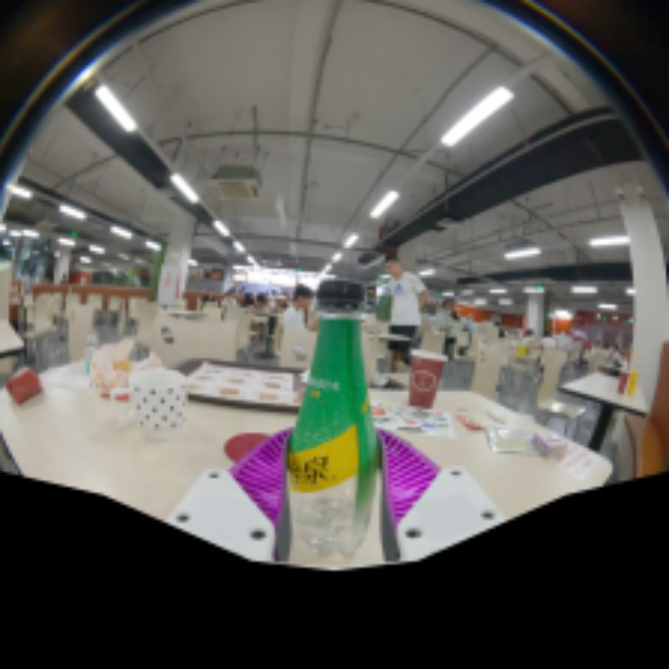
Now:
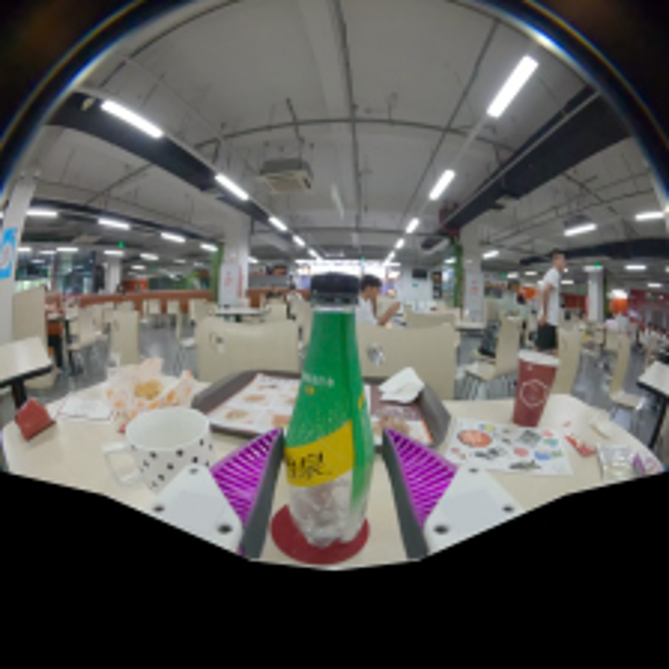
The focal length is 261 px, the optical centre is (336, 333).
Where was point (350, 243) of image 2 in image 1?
[288, 253]
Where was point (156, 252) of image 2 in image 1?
[104, 245]
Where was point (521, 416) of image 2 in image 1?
[414, 399]
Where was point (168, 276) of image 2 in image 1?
[111, 271]
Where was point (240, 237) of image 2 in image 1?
[183, 238]
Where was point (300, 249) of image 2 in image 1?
[239, 255]
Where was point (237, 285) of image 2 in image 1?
[175, 286]
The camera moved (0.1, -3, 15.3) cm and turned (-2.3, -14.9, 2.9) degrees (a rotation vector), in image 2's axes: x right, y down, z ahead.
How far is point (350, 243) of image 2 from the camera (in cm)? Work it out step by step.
Same point in image 1: (288, 253)
Lens distortion: small
Without the rotation = (288, 253) rotated by (2.3, 14.9, -2.9) degrees = (352, 244)
Shift in x = 352 - 350 = 2 px, too small to triangulate
Depth by eye ≈ 741.5 cm
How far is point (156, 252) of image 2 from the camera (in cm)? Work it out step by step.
Same point in image 1: (104, 245)
Lens distortion: too large to triangulate
Depth by eye ≈ 640.8 cm
